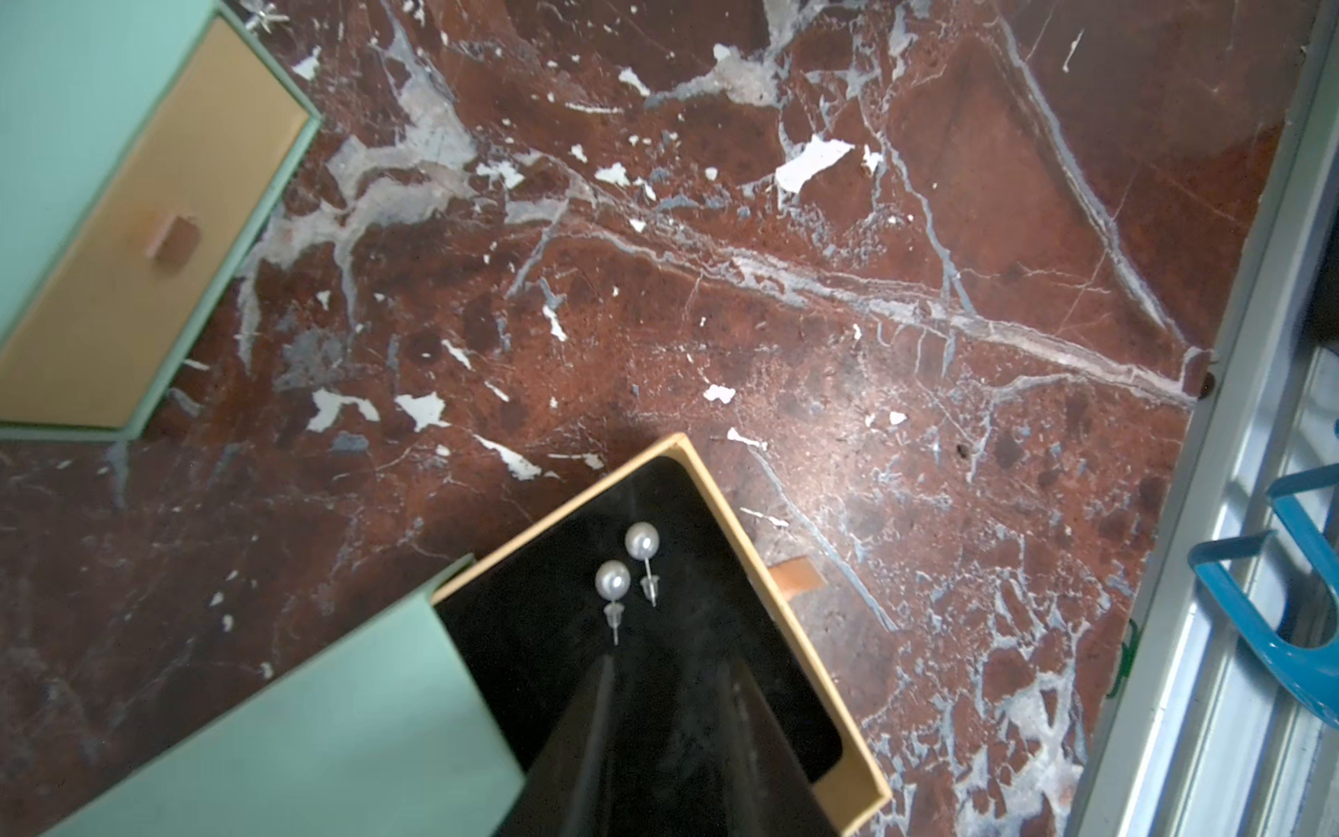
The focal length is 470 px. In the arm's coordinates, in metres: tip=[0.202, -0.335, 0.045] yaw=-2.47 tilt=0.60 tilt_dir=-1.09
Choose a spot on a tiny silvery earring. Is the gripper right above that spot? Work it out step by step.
Tiny silvery earring: pixel (611, 577)
Going straight down, the gripper lands at: (659, 655)
Gap right in the picture: about -0.011 m
Gap up in the picture: about 0.018 m
Picture right, in the arm's axes = (cos(yaw), sin(yaw)) = (cos(-2.47), sin(-2.47)) = (-0.783, -0.622)
Picture up, in the arm's axes = (-sin(yaw), cos(yaw)) = (0.622, -0.783)
Move = gap right * picture right + gap up * picture up = -0.011 * (-0.783, -0.622) + 0.018 * (0.622, -0.783) = (0.020, -0.007) m
Goal = tip + move = (0.202, -0.335) + (0.020, -0.007) = (0.222, -0.342) m
Length of the move = sqrt(0.020^2 + (-0.007)^2) = 0.021 m
Lined up (within 0.02 m)? 0.021 >= 0.02, so no
